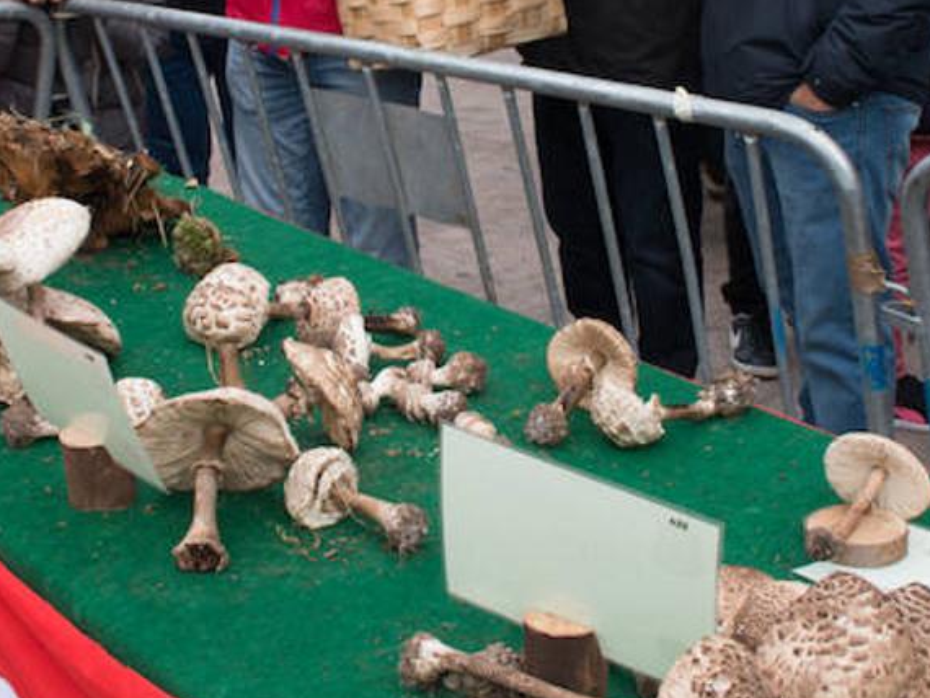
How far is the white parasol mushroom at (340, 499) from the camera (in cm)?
187.2
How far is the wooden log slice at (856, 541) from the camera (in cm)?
172.8
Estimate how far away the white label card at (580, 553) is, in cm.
145.3
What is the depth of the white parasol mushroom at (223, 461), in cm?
183.6
